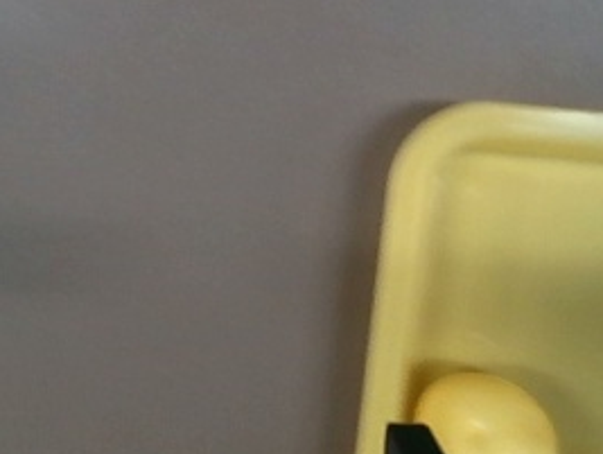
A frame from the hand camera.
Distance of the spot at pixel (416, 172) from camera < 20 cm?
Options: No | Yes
No
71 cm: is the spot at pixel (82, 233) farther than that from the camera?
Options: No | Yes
No
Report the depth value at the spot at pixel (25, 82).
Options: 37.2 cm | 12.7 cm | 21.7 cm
37.2 cm
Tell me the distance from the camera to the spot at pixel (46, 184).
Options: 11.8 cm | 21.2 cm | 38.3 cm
38.3 cm
